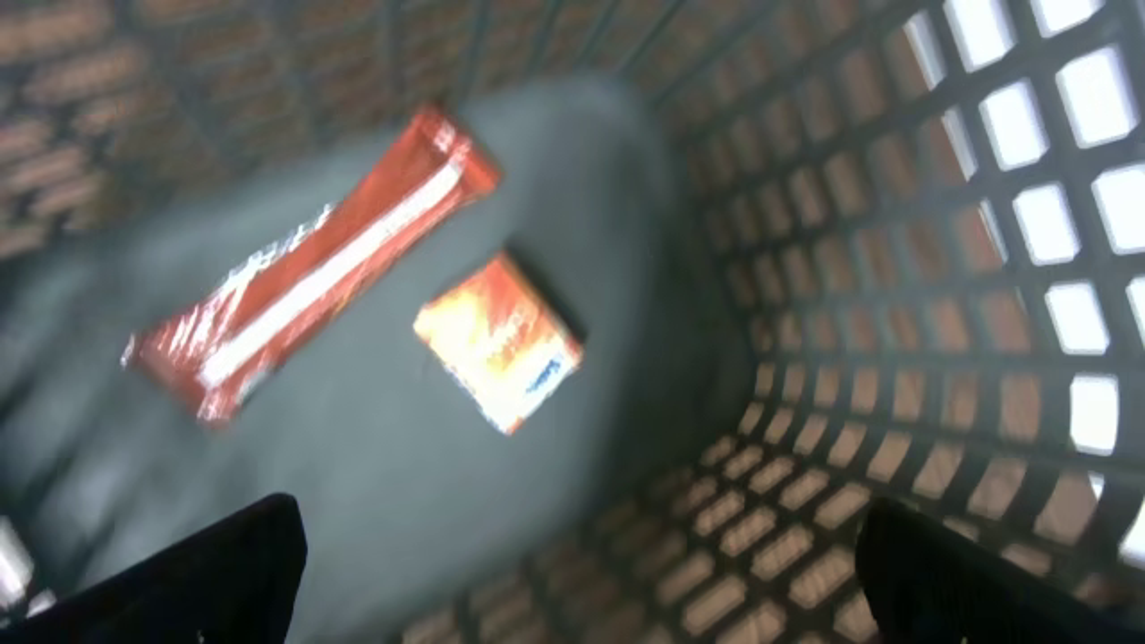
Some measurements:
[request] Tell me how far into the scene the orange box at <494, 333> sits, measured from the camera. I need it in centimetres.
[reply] 28.8 centimeters or so.
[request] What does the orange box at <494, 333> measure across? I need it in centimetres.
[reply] About 7.1 centimeters.
